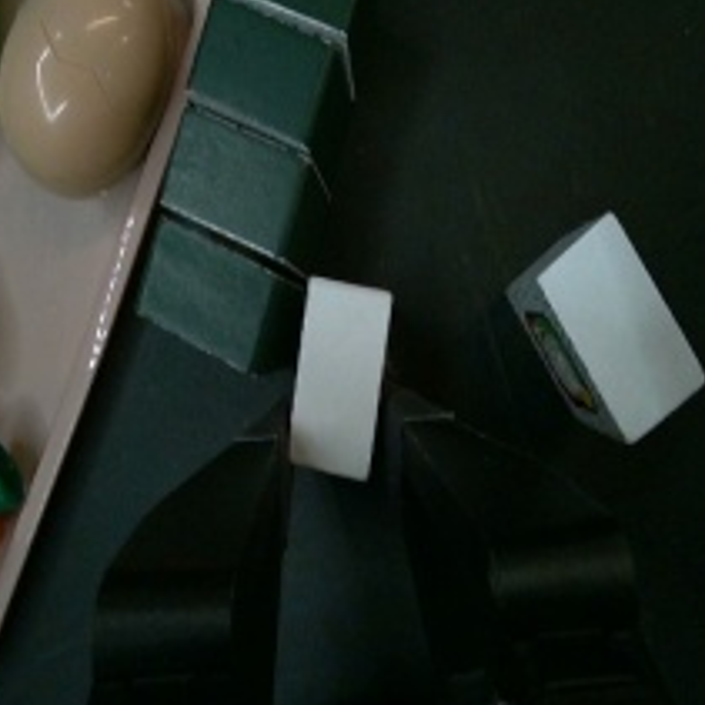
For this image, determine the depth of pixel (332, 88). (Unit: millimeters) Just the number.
134
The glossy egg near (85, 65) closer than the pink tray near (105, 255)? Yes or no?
yes
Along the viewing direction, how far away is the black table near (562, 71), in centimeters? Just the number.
15.9
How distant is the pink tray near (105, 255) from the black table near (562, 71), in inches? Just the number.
6.0
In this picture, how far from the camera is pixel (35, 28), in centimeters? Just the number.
13.1
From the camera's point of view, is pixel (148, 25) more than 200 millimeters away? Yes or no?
no
